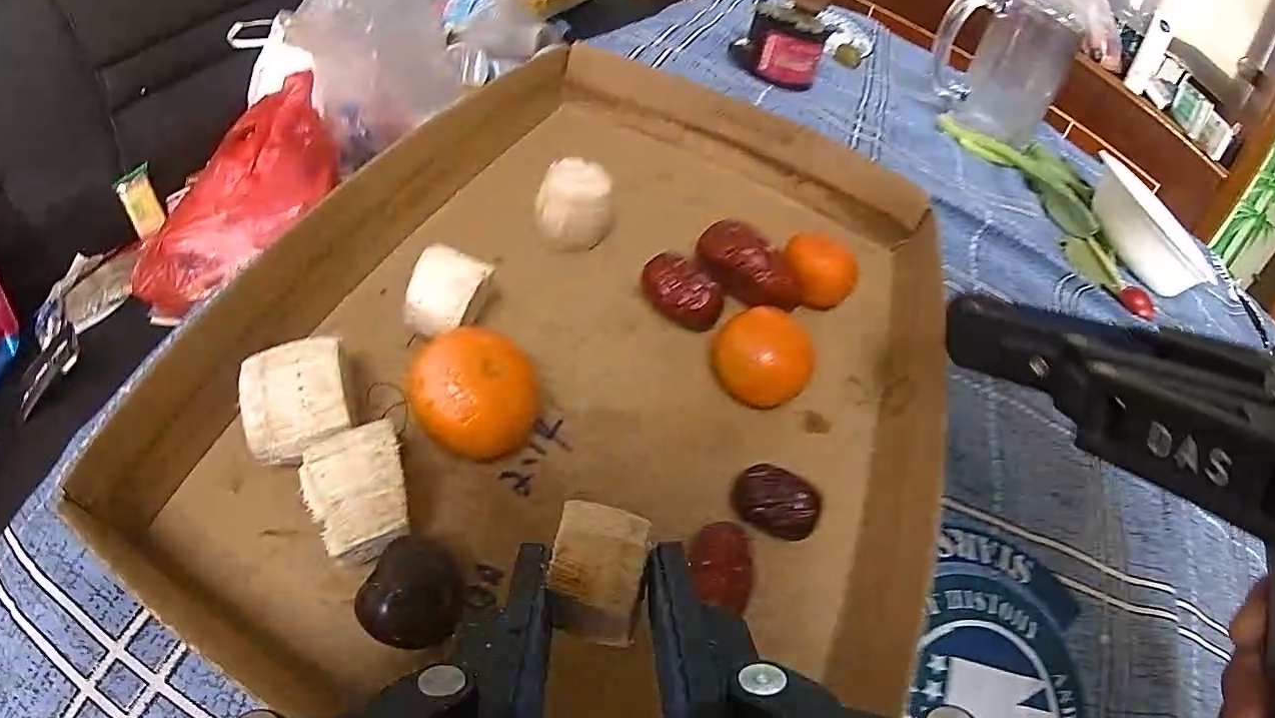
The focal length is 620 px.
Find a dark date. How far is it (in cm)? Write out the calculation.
Position in the image: (774, 500)
Opposite edges: (761, 530), (790, 472)
Size in the image = √((790 - 761)² + (530 - 472)²) = 65 px
Real size ≈ 1.9 cm
Distance = focal length × real size / size in the image = 620 × 1.9 / 65 = 18.1 cm
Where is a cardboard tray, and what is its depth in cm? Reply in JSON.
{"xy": [206, 531], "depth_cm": 14.4}
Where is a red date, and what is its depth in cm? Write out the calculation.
Position in the image: (746, 264)
Opposite edges: (709, 226), (792, 310)
Size in the image = √((792 - 709)² + (310 - 226)²) = 118 px
Real size ≈ 4.4 cm
Distance = focal length × real size / size in the image = 620 × 4.4 / 118 = 23.1 cm
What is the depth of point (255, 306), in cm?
16.2
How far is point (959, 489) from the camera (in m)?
0.204
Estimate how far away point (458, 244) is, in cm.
22.4
